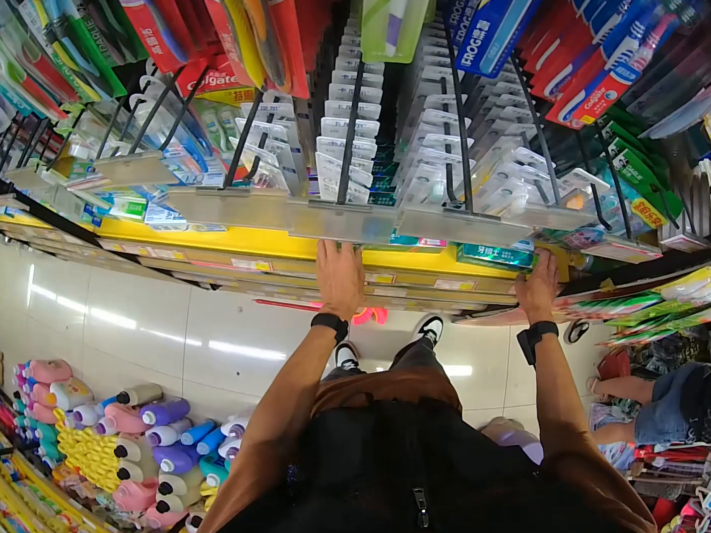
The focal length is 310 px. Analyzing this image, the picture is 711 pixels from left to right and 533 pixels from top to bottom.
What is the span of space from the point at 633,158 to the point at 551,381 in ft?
1.144

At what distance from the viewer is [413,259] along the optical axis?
0.586m

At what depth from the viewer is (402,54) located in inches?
7.70

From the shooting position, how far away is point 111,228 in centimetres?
57.2

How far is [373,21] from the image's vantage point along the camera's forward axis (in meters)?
0.164

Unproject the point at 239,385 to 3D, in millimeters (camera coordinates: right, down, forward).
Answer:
(-523, 532, 1245)

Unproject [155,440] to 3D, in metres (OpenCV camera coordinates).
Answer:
(-0.798, 0.691, 0.887)

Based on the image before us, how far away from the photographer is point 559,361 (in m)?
0.398

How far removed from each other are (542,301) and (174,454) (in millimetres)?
1376

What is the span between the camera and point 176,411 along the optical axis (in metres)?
1.079

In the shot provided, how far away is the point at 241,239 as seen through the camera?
58.7 centimetres

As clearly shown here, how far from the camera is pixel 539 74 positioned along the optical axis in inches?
8.12

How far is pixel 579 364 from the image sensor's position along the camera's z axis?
1.270m

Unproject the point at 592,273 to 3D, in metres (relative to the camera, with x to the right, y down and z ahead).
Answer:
(0.602, 0.025, 0.621)
